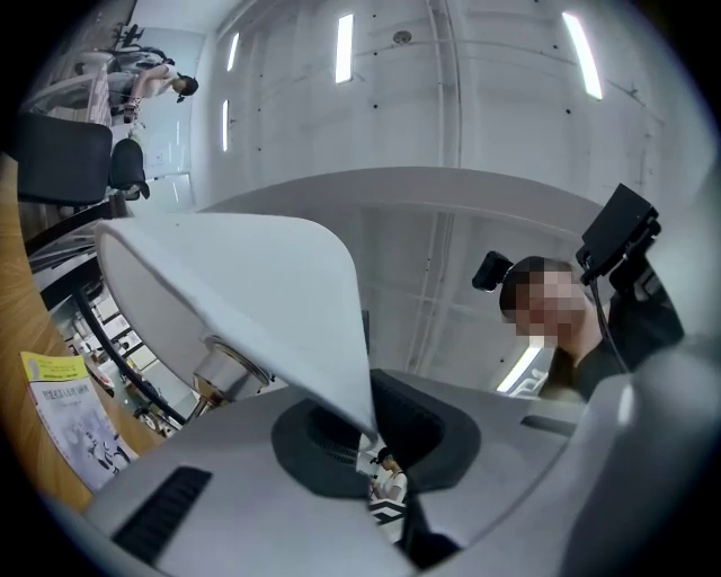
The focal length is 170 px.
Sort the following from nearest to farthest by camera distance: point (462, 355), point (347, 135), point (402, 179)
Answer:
point (402, 179), point (347, 135), point (462, 355)

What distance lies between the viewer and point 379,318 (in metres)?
3.267

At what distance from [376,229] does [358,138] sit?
4.821 ft

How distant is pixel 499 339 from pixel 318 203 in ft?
9.789

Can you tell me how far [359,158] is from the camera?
7.368 ft

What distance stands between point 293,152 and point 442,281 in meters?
3.529

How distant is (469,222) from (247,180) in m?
4.730

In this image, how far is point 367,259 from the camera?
2.855m

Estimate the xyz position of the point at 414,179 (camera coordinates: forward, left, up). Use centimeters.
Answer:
(88.8, -30.6, 64.0)

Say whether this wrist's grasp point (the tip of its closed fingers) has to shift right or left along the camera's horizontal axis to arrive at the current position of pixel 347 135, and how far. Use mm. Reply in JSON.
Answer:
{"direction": "left", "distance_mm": 238}

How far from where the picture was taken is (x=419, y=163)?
1.904m

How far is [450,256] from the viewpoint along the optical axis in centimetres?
208.8

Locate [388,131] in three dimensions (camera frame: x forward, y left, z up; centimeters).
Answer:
(188.2, -36.4, 220.2)

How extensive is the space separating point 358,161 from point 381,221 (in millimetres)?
1021

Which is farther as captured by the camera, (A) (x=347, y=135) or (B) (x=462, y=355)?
(B) (x=462, y=355)

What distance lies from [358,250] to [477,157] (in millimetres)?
2159

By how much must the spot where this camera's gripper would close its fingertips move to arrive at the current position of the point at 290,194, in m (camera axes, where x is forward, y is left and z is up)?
(1.265, 0.666, 0.906)

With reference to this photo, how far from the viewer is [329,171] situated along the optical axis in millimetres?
2554

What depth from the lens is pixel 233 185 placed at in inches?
128.46

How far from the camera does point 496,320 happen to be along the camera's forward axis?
206.5 cm

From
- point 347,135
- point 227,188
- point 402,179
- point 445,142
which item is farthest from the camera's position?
point 227,188

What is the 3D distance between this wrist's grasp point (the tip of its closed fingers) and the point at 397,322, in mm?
3065

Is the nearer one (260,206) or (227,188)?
(260,206)

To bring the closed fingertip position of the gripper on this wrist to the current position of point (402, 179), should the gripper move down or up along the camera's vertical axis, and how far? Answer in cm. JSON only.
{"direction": "up", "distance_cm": 70.9}

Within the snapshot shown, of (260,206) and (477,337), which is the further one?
(477,337)

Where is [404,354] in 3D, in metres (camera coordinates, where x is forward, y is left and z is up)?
(3.244, -0.861, -1.348)

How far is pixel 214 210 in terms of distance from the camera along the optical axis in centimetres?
217.3
